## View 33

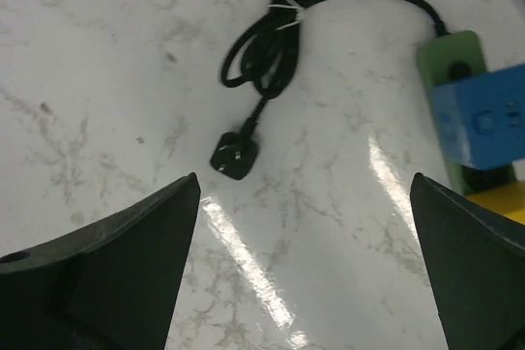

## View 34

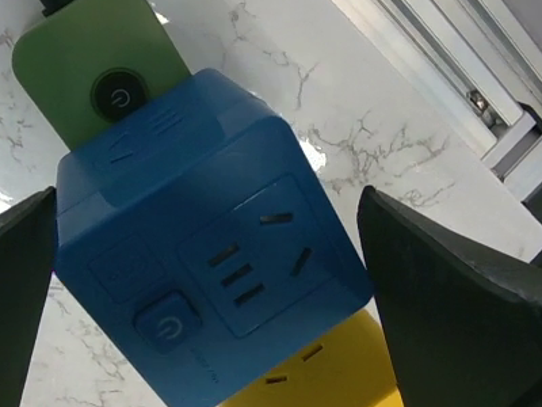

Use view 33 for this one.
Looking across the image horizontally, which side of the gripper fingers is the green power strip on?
right
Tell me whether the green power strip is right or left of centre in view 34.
left
